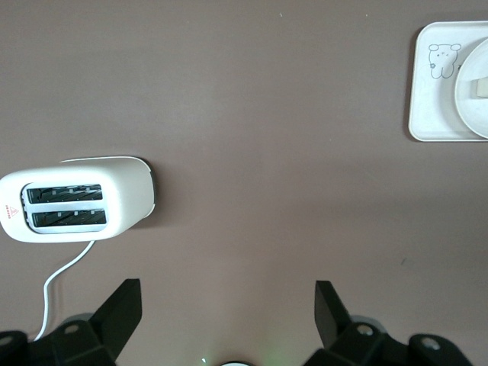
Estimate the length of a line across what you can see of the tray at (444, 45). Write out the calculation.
True size ≈ 22.2 cm
Edges: (448, 22), (448, 140)
Size in pixels = 140 − 22 = 118 px
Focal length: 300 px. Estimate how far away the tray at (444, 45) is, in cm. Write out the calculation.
Depth = focal length × true size ÷ size in pixels = 300 × 22.2 ÷ 118 = 56.4 cm
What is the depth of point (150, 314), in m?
0.693
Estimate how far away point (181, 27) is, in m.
0.578
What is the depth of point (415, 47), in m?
0.562
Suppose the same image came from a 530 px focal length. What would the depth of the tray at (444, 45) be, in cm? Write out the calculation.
Depth = focal length × true size ÷ size in pixels = 530 × 22.2 ÷ 118 = 99.7 cm
